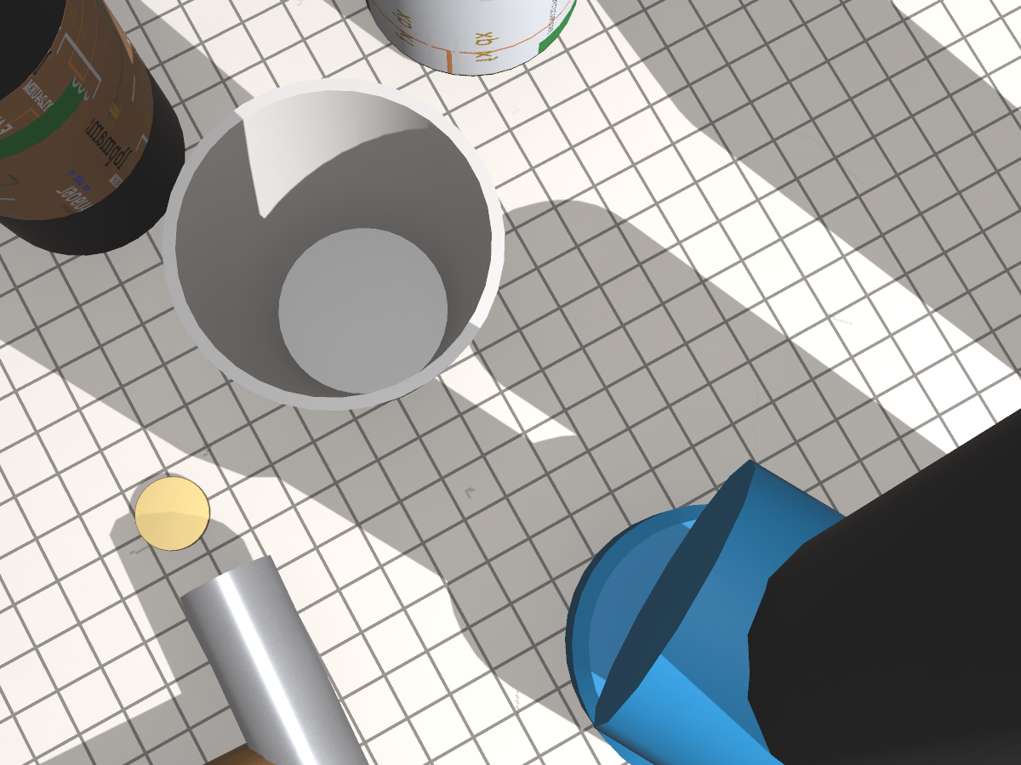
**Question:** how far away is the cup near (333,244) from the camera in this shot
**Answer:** 38.7 cm

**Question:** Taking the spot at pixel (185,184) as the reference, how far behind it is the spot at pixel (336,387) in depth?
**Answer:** 7.6 cm

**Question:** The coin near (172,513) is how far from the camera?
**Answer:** 37.7 cm

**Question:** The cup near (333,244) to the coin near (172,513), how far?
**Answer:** 9.0 cm

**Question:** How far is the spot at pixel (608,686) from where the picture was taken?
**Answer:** 25.3 cm

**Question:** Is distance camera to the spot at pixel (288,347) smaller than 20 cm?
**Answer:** no

